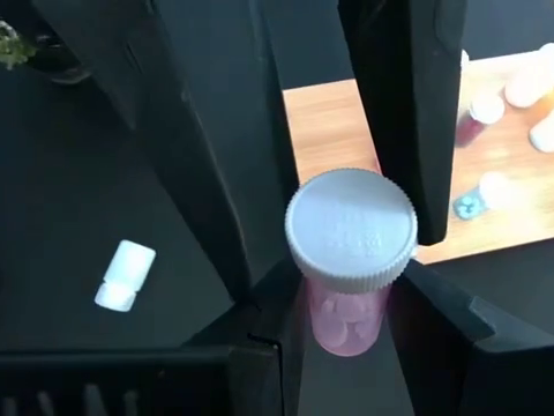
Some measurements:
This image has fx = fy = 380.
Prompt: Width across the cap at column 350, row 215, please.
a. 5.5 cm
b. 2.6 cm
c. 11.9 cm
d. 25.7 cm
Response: b

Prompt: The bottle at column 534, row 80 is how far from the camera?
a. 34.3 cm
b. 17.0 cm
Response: a

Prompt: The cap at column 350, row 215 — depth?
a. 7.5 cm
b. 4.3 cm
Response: a

